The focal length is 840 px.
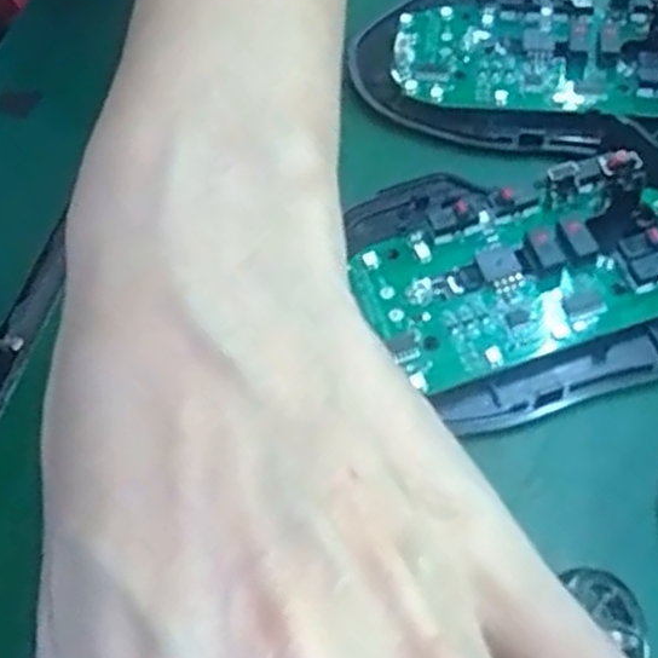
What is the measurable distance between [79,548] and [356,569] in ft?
0.132

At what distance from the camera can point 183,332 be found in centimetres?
13.6

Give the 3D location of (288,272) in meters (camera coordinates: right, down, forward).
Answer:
(-0.007, -0.010, 0.144)

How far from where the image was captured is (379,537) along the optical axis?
0.422 ft

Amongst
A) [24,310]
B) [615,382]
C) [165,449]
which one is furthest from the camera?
[24,310]

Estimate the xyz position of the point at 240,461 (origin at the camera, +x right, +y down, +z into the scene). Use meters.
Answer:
(-0.013, 0.019, 0.130)

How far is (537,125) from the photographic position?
0.233 meters

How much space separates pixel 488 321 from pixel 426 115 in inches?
2.89

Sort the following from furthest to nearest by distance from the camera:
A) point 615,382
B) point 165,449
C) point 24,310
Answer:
point 24,310 > point 615,382 > point 165,449

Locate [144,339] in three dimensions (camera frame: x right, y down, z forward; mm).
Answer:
(-28, 1, 137)

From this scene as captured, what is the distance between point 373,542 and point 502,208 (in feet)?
0.369

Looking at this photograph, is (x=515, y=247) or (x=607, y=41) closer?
(x=515, y=247)

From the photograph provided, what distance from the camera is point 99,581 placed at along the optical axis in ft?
0.418

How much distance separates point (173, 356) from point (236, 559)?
0.105 ft

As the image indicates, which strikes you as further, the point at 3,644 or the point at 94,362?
the point at 3,644

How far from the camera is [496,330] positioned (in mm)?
203

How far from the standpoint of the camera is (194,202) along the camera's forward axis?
0.474 ft

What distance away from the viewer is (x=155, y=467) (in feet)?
0.431

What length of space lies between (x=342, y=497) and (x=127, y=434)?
3.4 centimetres

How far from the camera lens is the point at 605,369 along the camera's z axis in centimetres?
20.0

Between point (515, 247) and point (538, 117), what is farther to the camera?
point (538, 117)

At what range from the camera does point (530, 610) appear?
0.133m

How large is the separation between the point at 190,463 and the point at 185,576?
0.051ft
